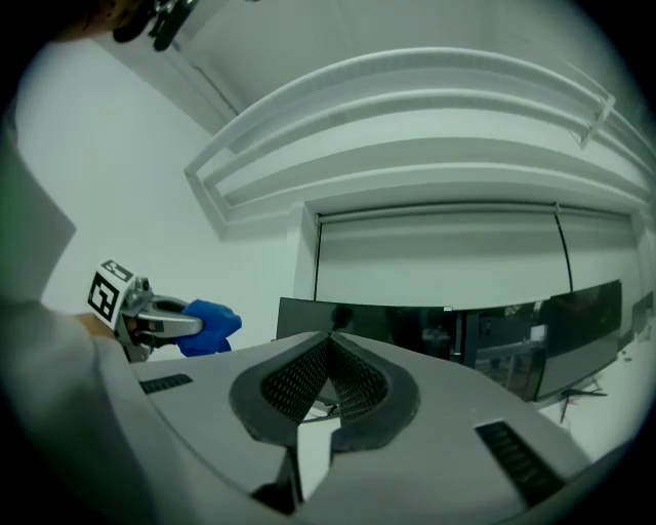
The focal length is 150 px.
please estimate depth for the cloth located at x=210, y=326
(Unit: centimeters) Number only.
19.8
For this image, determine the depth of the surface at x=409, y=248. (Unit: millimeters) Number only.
851
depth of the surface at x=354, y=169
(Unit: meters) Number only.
0.897
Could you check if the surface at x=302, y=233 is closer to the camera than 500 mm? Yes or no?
no
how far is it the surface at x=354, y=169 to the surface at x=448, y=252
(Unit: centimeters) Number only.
75.7
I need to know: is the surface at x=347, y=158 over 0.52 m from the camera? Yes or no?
yes
